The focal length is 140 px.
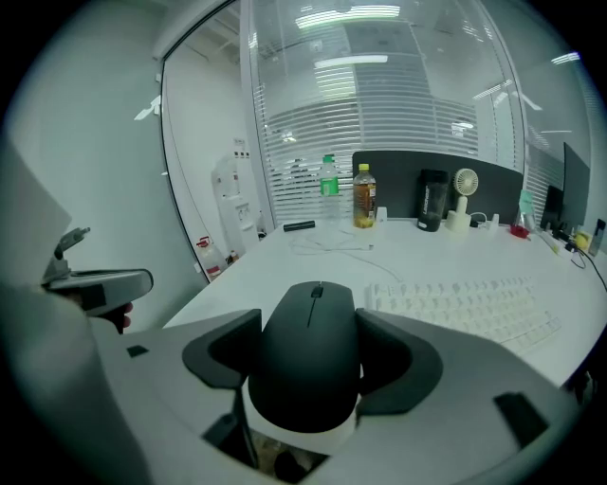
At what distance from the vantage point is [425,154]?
1.143ft

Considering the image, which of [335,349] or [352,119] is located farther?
[352,119]

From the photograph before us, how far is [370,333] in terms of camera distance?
81 mm

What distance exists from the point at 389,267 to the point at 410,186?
1.104ft

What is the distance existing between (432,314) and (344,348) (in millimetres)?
137

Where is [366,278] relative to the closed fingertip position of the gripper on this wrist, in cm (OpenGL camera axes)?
(11.8, -1.7, -14.5)

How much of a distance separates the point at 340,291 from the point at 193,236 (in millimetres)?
1705

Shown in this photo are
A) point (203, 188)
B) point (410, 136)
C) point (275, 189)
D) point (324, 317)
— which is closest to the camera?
point (324, 317)

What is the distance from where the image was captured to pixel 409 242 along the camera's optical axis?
1.128 feet

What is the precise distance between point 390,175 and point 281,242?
425mm

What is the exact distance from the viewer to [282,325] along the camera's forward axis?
93mm

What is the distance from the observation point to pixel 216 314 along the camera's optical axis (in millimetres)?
207

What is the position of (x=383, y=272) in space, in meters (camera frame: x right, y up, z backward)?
(0.150, -0.062, -0.258)

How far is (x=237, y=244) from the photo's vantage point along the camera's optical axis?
70.21 inches

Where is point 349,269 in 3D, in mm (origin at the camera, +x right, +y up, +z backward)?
(87, -59, -281)

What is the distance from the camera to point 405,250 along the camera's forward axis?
1.021ft

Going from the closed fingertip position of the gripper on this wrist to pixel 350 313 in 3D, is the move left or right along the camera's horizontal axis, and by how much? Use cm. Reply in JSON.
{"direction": "right", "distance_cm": 4.1}

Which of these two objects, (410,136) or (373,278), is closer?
(373,278)

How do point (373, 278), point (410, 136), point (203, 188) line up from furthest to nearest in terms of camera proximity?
1. point (203, 188)
2. point (410, 136)
3. point (373, 278)

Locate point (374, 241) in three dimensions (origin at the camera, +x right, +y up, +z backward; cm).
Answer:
(18.6, -0.1, -37.5)

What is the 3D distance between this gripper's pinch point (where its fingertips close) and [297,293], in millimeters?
14

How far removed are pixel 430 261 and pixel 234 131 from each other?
2.558 m

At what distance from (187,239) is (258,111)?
3.674 ft

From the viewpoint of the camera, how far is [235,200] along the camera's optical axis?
1568mm

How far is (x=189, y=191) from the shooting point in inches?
47.52

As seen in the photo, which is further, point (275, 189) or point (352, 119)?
point (275, 189)

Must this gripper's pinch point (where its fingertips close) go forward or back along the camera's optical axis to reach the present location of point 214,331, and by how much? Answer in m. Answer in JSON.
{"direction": "back", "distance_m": 0.045}
